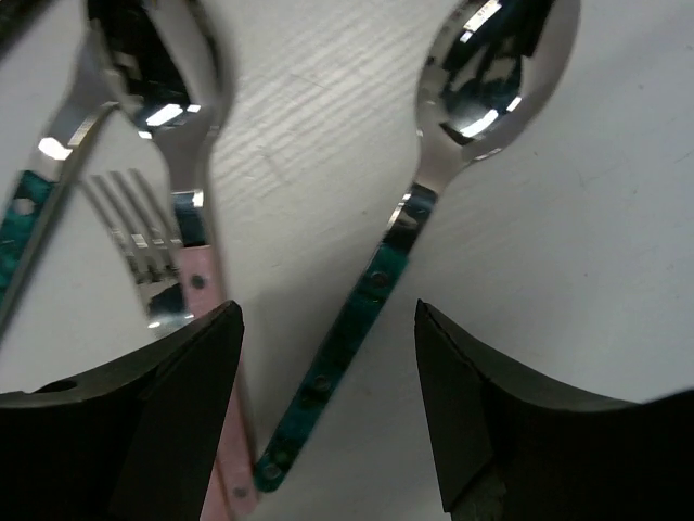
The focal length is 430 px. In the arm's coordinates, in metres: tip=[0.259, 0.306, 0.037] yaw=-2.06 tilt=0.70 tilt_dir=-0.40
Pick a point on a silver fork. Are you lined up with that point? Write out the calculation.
Silver fork: pixel (148, 243)
Where the gripper would land, going straight down: (334, 302)
Gap right in the image ≈ -0.072 m
Gap up in the image ≈ 0.022 m
Image right, in the arm's axes = (cos(yaw), sin(yaw)) = (cos(-2.06), sin(-2.06)) = (-0.470, -0.883)
Image up, in the arm's axes = (-sin(yaw), cos(yaw)) = (0.883, -0.470)
Move = gap right · image right + gap up · image up = -0.072 · (-0.470, -0.883) + 0.022 · (0.883, -0.470) = (0.053, 0.053) m
Target = tip + move = (0.259, 0.306) + (0.053, 0.053) = (0.312, 0.359) m
Length of the move = √(0.053² + 0.053²) = 0.075 m
Lined up (within 0.02 m)? 0.075 ≥ 0.02, so no
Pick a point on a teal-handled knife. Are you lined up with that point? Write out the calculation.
Teal-handled knife: pixel (33, 208)
Where the gripper would land, going straight down: (334, 302)
Gap right in the image ≈ -0.111 m
Gap up in the image ≈ 0.035 m
Image right, in the arm's axes = (cos(yaw), sin(yaw)) = (cos(-2.06), sin(-2.06)) = (-0.470, -0.883)
Image up, in the arm's axes = (-sin(yaw), cos(yaw)) = (0.883, -0.470)
Move = gap right · image right + gap up · image up = -0.111 · (-0.470, -0.883) + 0.035 · (0.883, -0.470) = (0.083, 0.082) m
Target = tip + move = (0.259, 0.306) + (0.083, 0.082) = (0.342, 0.388) m
Length of the move = √(0.083² + 0.082²) = 0.117 m
Lined up (within 0.02 m)? 0.117 ≥ 0.02, so no
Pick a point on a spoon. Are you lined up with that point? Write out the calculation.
Spoon: pixel (500, 53)
Where the gripper would land, going straight down: (334, 302)
Gap right in the image ≈ 0.056 m
Gap up in the image ≈ 0.089 m
Image right, in the arm's axes = (cos(yaw), sin(yaw)) = (cos(-2.06), sin(-2.06)) = (-0.470, -0.883)
Image up, in the arm's axes = (-sin(yaw), cos(yaw)) = (0.883, -0.470)
Move = gap right · image right + gap up · image up = 0.056 · (-0.470, -0.883) + 0.089 · (0.883, -0.470) = (0.052, -0.091) m
Target = tip + move = (0.259, 0.306) + (0.052, -0.091) = (0.311, 0.215) m
Length of the move = √(0.052² + (-0.091)²) = 0.105 m
Lined up (within 0.02 m)? 0.105 ≥ 0.02, so no
